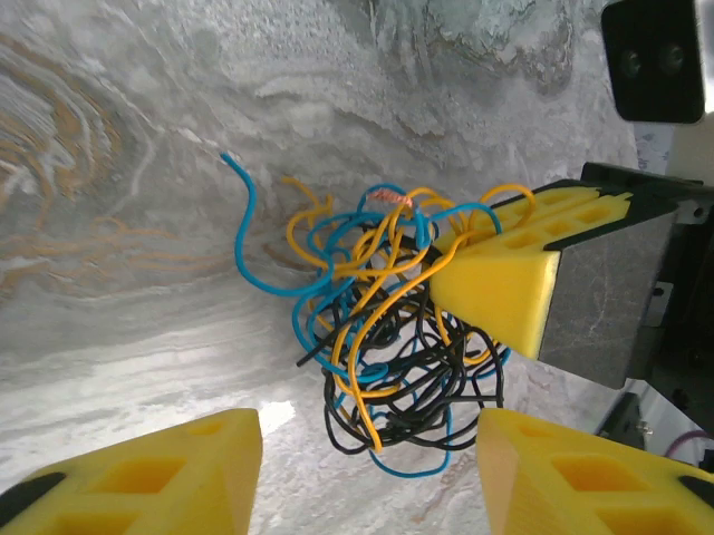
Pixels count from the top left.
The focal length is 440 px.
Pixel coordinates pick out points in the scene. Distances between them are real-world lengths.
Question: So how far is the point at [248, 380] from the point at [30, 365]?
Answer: 6.8 cm.

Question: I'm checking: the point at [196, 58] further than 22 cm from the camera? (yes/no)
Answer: No.

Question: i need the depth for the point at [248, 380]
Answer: 16.5 cm.

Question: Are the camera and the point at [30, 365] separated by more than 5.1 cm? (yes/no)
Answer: Yes.

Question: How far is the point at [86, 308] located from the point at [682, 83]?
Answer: 19.3 cm.

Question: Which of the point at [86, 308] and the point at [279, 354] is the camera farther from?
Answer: The point at [279, 354].

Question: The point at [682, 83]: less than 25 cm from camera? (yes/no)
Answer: Yes.

